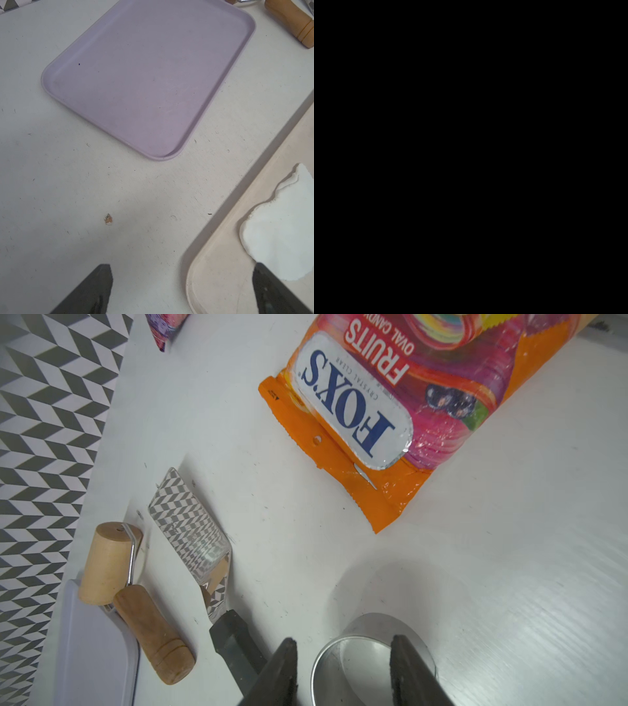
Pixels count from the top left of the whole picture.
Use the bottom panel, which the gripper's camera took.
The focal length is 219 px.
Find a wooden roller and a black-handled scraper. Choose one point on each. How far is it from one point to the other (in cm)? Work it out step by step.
Wooden roller: at (108, 565), depth ≈ 24.9 cm
Black-handled scraper: at (189, 521), depth ≈ 20.9 cm
Gap across the image ≈ 12.6 cm
Depth gap = 24.9 - 20.9 = 4.0 cm
Distance = sqrt(gap across the image^2 + depth gap^2) = sqrt(12.6^2 + 4.0^2) = 13.2 cm
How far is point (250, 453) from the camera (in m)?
0.191
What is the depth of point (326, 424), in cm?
13.3
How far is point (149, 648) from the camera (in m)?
0.212
